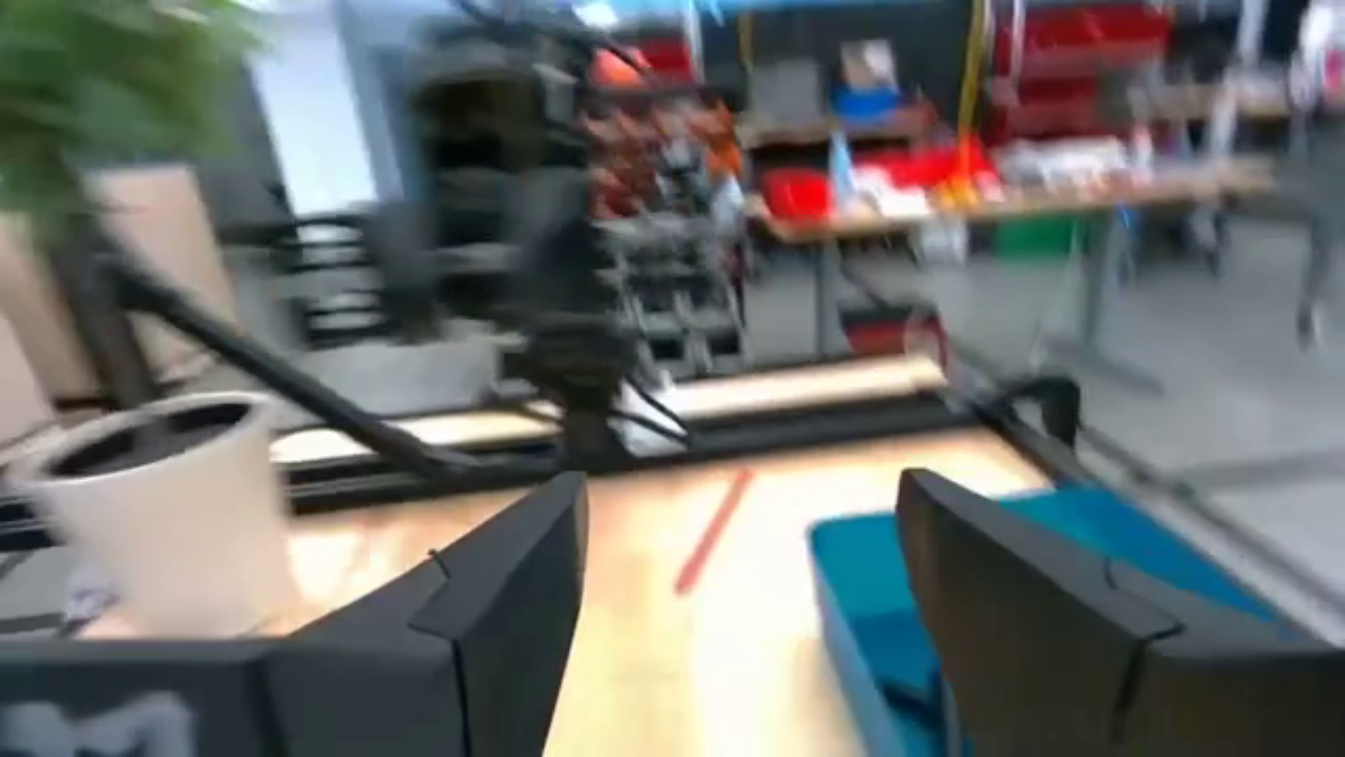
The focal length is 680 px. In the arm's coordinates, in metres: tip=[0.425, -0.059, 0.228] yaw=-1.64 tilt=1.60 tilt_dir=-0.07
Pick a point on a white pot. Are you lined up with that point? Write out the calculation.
White pot: pixel (171, 516)
Going straight down, the gripper lands: below the picture
Offset right in the picture ≈ -0.319 m
Offset up in the picture ≈ 0.250 m
Picture right, in the arm's axes = (cos(yaw), sin(yaw)) = (cos(-1.64), sin(-1.64)) = (-0.069, -0.998)
Picture up, in the arm's axes = (-sin(yaw), cos(yaw)) = (0.998, -0.069)
Move = offset right · picture right + offset up · picture up = -0.319 · (-0.069, -0.998) + 0.250 · (0.998, -0.069) = (0.272, 0.301) m
Goal = tip + move = (0.425, -0.059) + (0.272, 0.301) = (0.697, 0.242) m
Length of the move = √(0.272² + 0.301²) = 0.406 m
Lined up (within 0.02 m)? 0.406 ≥ 0.02, so no
